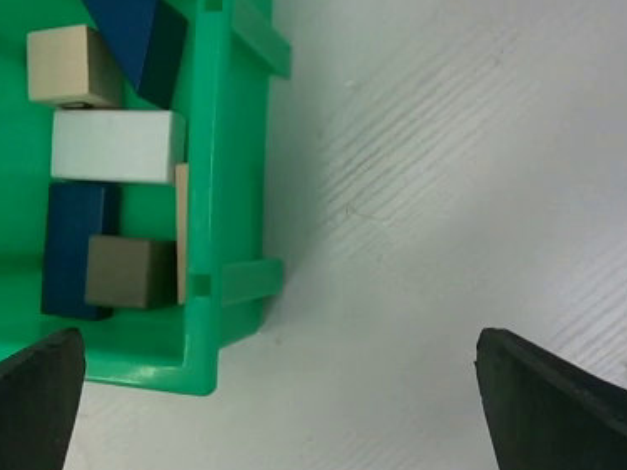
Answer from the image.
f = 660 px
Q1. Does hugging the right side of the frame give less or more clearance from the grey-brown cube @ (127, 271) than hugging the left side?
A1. More

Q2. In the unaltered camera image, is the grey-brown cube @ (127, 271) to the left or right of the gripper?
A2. Left

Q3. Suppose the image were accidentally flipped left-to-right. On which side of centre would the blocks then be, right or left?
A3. Right

